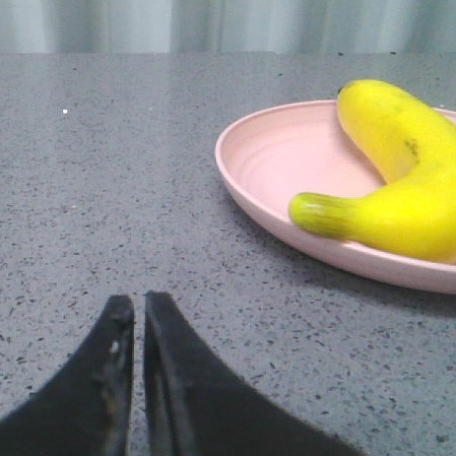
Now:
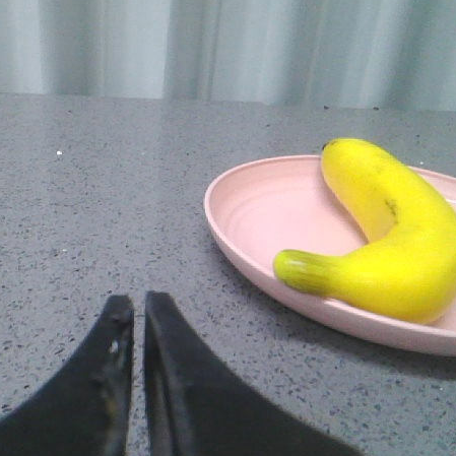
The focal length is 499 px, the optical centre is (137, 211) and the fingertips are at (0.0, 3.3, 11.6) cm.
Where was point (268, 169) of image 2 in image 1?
[282, 116]
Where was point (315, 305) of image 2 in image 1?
[332, 249]
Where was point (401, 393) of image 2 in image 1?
[424, 334]
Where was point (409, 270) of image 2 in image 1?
[433, 209]
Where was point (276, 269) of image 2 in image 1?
[292, 214]
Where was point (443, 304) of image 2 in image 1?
out of view
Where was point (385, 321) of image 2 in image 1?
[407, 262]
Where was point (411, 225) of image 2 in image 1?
[433, 164]
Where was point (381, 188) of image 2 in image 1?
[400, 128]
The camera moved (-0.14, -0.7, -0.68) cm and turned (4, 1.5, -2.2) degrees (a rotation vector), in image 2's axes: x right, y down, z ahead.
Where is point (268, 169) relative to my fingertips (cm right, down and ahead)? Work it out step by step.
Same point in image 1: (282, 116)
Lens distortion: small, but the shift is too small to rely on once the turn is undone
Depth by eye ≈ 35.8 cm
Right of the camera = (x − centre x) × depth ÷ focal length = (268 − 137) × 35.8 ÷ 499 = 9.4 cm
Down from the camera = (y − centre y) × depth ÷ focal length = (169 − 211) × 35.8 ÷ 499 = -3.0 cm
Offset = (right, down, depth) − fingertips = (9.4, -3.0, 35.8) − (0.0, 3.3, 11.6) = (9.4, -6.3, 24.2) cm
If I closed now, would that point be between the fingertips? no
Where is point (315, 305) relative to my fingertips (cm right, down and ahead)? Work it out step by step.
Same point in image 1: (332, 249)
Lens distortion: small, but the shift is too small to rely on once the turn is undone
Depth by eye ≈ 21.6 cm
Right of the camera = (x − centre x) × depth ÷ focal length = (315 − 137) × 21.6 ÷ 499 = 7.7 cm
Down from the camera = (y − centre y) × depth ÷ focal length = (305 − 211) × 21.6 ÷ 499 = 4.1 cm
Offset = (right, down, depth) − fingertips = (7.7, 4.1, 21.6) − (0.0, 3.3, 11.6) = (7.7, 0.8, 10.0) cm
If I closed now, would that point be between the fingertips? no
